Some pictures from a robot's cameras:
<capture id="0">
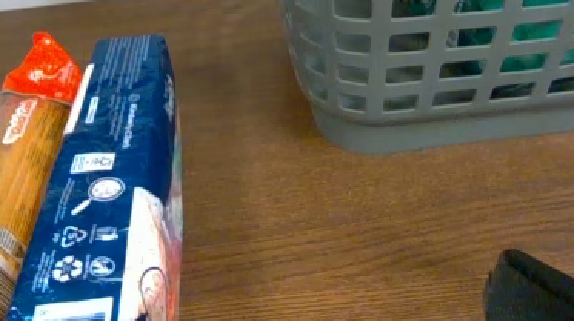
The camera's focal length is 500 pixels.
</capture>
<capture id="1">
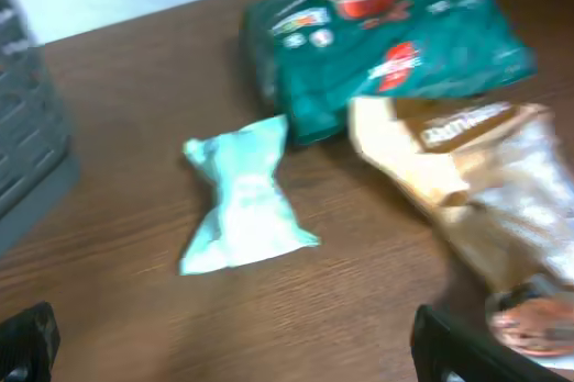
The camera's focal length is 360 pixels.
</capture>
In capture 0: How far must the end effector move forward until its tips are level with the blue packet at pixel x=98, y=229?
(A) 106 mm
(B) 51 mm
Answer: (A) 106 mm
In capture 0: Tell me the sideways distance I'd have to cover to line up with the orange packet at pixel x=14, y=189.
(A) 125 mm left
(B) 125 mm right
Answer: (A) 125 mm left
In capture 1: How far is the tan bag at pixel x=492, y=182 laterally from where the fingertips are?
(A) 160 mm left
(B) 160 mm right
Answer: (B) 160 mm right
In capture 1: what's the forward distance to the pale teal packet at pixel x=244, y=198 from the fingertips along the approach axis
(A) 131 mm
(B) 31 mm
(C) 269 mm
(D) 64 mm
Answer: (A) 131 mm
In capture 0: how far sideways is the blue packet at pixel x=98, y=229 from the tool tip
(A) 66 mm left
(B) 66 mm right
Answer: (A) 66 mm left
